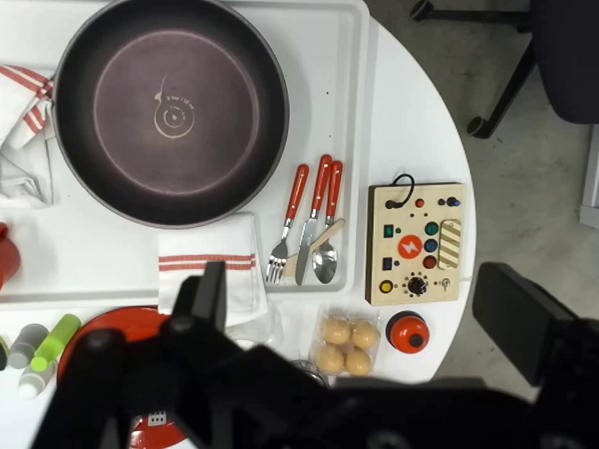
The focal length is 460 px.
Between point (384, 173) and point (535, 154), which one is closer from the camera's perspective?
point (384, 173)

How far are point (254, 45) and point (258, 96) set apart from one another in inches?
2.65

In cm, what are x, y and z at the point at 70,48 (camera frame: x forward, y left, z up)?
(53.4, 27.7, 21.3)

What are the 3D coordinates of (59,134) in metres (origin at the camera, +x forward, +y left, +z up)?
(0.553, 0.301, 0.114)

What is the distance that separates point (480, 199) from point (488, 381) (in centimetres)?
68.7

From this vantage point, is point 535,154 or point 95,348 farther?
point 535,154

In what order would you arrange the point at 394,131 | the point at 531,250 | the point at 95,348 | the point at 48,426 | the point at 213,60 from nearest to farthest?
the point at 48,426 < the point at 95,348 < the point at 213,60 < the point at 394,131 < the point at 531,250

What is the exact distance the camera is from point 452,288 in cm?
73.7

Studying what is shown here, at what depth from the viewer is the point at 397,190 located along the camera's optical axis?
697 mm

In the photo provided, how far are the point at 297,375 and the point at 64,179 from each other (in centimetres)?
64.8

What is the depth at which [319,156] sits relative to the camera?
692 millimetres

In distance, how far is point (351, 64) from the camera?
0.663 metres

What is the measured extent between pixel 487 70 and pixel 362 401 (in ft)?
5.064

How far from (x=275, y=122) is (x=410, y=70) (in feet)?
0.737

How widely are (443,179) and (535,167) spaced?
95.7cm

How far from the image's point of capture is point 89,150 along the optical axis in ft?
1.984

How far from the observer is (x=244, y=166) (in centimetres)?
66.3

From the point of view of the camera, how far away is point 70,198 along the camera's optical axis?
25.35 inches

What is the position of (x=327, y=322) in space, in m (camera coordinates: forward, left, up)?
(0.709, -0.042, -0.150)

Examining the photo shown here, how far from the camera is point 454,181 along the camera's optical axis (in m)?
0.738

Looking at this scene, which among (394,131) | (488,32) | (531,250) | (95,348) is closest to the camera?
(95,348)

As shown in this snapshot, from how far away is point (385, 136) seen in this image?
70.4 centimetres

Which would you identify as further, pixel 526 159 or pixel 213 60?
pixel 526 159
